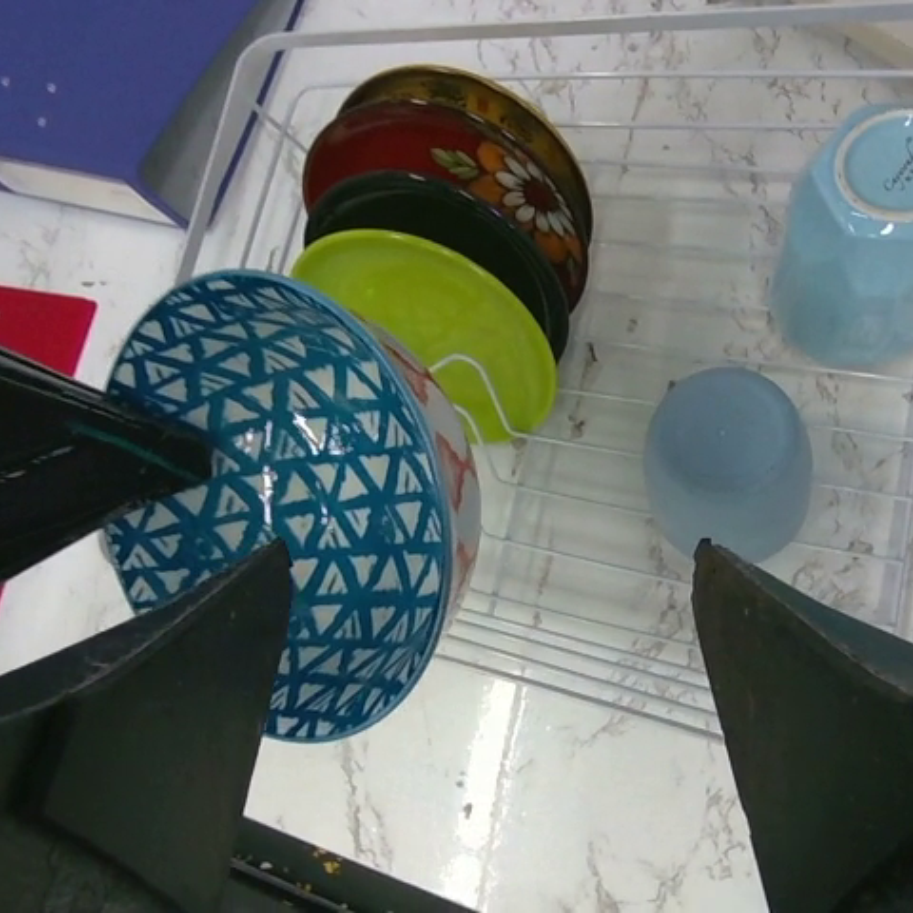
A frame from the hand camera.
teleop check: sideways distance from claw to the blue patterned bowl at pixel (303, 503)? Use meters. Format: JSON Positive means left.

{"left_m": 0.06}

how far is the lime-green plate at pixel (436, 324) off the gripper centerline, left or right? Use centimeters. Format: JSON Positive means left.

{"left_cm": 3}

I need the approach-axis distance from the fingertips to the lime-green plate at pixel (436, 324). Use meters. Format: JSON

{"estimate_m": 0.21}

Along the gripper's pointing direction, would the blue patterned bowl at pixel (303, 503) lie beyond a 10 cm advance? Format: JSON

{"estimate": false}

